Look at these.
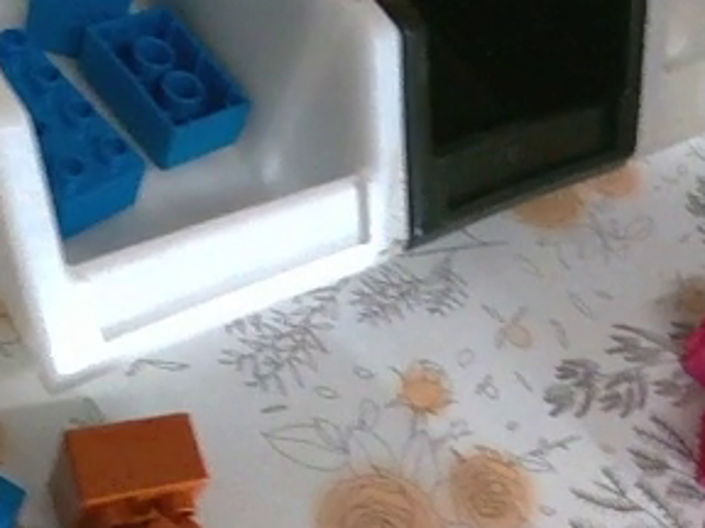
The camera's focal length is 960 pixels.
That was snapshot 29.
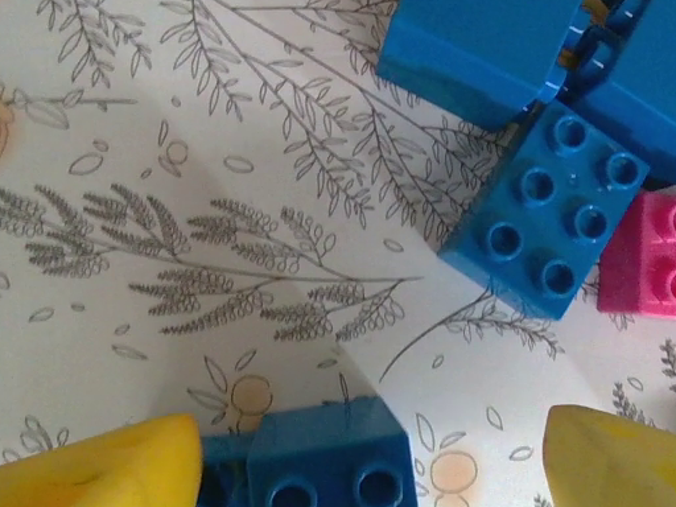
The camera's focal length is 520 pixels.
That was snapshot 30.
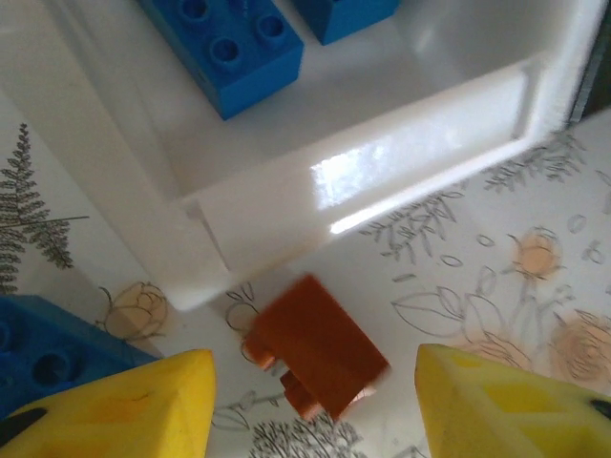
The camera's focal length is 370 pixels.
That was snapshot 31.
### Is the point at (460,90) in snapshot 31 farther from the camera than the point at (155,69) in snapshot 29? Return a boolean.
false

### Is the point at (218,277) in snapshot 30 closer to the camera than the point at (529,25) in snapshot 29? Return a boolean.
true

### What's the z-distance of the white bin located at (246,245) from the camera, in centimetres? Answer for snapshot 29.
around 25.9 centimetres

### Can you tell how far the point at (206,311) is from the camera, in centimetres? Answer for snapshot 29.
around 25.2 centimetres

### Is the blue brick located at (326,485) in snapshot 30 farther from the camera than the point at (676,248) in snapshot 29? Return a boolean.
false

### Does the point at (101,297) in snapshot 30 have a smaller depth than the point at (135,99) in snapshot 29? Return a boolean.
true

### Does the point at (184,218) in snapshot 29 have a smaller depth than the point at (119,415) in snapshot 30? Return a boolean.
false

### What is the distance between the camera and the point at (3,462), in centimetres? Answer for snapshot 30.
around 13.1 centimetres

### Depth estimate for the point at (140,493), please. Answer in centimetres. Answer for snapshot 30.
around 7.4 centimetres

